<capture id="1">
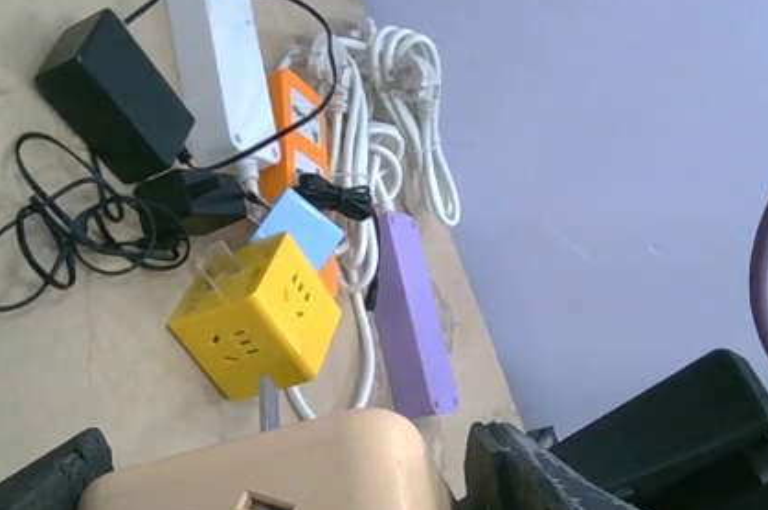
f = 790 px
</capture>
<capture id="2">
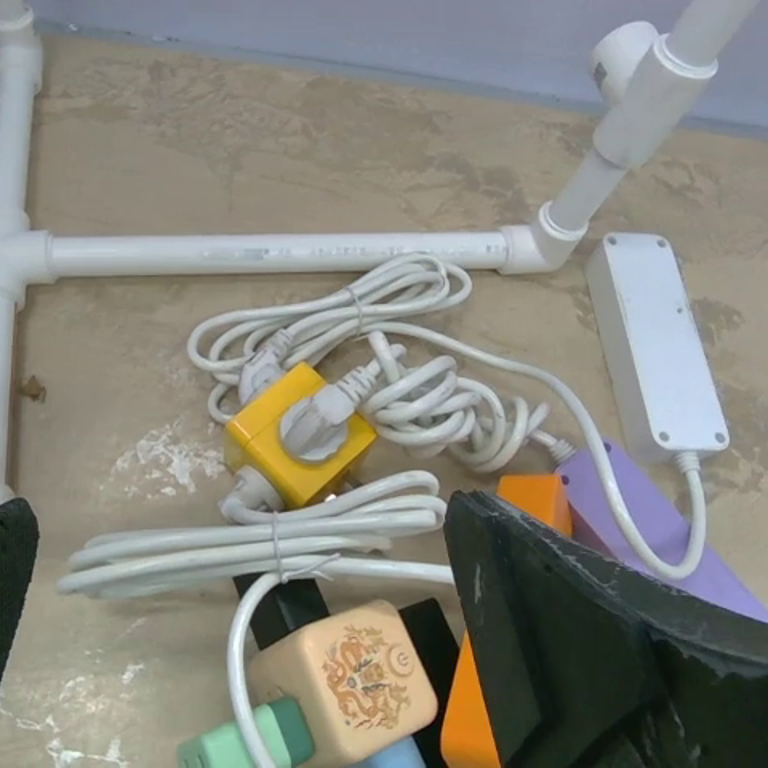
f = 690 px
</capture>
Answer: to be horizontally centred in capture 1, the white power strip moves right.
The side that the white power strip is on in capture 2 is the right.
